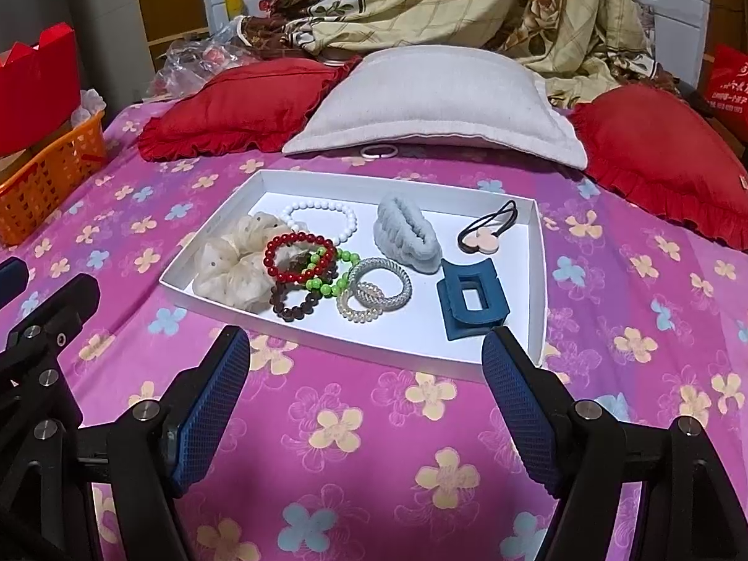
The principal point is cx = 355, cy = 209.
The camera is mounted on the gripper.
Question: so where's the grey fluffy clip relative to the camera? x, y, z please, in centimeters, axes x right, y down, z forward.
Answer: 4.3, 0.4, 32.8

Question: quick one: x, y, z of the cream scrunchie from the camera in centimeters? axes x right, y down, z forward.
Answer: -11.8, 2.9, 34.3

